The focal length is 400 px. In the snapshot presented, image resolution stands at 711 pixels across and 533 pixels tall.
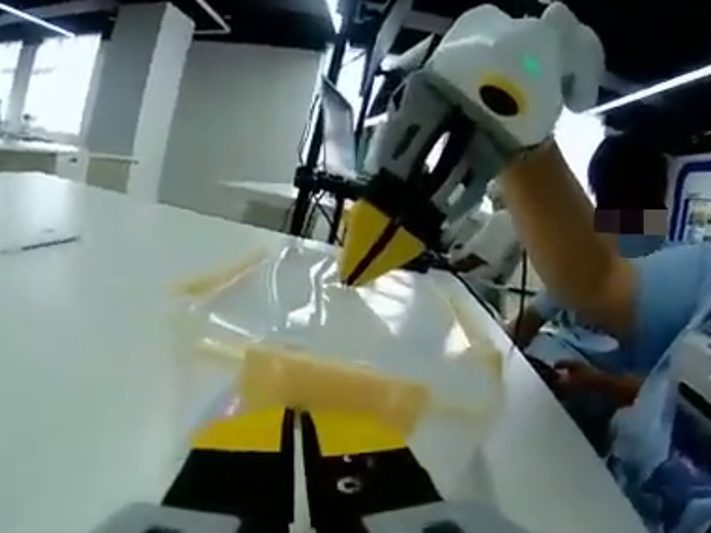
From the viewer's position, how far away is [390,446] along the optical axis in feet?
0.302

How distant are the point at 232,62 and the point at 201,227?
5080 mm

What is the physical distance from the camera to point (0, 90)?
4.081 meters

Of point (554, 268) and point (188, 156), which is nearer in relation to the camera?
point (554, 268)

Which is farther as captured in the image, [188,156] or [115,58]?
[188,156]

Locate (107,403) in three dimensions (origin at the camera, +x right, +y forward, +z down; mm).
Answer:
(-133, 178, 80)

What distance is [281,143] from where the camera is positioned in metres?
4.946

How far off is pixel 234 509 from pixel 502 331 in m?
0.490

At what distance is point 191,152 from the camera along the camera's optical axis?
4.942 meters

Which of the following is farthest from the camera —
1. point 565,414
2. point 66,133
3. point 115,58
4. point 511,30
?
point 66,133

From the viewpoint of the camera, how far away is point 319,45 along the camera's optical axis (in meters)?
4.733

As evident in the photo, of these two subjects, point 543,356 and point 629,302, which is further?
point 543,356

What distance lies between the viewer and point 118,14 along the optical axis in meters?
3.515

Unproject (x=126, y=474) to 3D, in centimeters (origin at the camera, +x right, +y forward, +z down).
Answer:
(-9.7, 13.8, 9.7)

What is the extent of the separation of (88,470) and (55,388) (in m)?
0.069

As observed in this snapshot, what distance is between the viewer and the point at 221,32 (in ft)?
15.267

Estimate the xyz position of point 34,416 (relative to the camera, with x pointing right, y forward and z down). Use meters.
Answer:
(-0.156, 0.140, 0.082)

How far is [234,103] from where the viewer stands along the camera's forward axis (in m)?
4.861

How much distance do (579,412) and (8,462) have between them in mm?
906

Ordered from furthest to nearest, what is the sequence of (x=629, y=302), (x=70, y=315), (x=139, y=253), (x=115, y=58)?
(x=115, y=58), (x=139, y=253), (x=629, y=302), (x=70, y=315)

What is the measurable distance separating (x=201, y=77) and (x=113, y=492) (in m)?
5.786

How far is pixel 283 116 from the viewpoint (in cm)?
489.7

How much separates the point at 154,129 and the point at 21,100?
2956 millimetres
